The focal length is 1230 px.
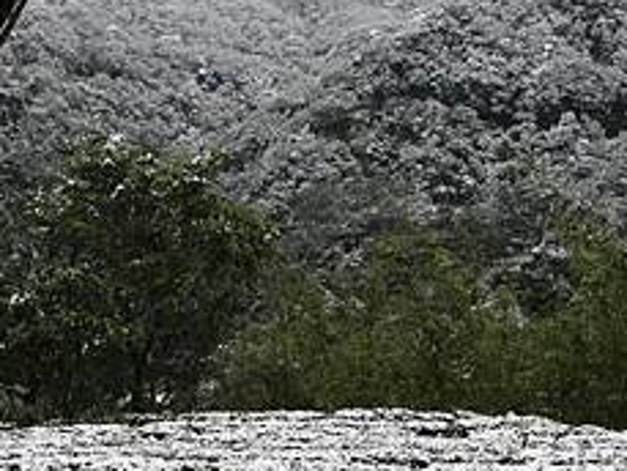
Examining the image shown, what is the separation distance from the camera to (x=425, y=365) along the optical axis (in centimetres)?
1963

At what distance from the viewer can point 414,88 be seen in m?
47.7

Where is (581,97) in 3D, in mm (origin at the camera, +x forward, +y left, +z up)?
(46370, -10086, 5187)

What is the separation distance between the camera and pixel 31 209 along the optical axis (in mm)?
20948

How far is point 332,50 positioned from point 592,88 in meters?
13.8

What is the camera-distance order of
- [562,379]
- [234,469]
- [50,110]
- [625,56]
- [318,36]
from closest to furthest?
[234,469] → [562,379] → [50,110] → [625,56] → [318,36]

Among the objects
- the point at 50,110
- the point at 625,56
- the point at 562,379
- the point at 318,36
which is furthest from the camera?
the point at 318,36

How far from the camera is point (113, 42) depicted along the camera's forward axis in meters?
52.1

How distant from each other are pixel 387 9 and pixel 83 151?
49.0 metres

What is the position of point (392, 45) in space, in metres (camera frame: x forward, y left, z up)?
(50.48, -3.25, 7.76)

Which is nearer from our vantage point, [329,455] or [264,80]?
[329,455]

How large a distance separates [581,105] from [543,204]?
13.0m

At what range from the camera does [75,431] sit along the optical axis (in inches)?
589

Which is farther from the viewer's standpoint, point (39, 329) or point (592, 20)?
point (592, 20)

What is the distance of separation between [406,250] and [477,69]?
28985 millimetres

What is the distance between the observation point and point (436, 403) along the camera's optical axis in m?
19.4

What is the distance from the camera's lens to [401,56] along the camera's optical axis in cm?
4969

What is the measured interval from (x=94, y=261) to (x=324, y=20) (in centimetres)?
4862

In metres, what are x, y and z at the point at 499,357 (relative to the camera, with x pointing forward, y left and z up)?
(18.95, -2.88, -1.88)

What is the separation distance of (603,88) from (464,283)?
29.2 m

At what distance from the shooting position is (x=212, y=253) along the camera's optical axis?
2089 cm

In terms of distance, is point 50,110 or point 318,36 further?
point 318,36

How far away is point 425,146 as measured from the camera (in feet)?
145
